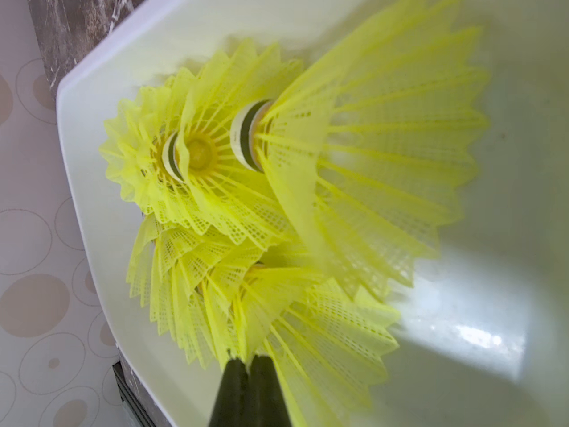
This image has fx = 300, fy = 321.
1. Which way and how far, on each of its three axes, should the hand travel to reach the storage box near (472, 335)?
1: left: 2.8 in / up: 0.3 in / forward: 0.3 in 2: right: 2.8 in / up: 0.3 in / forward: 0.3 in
2
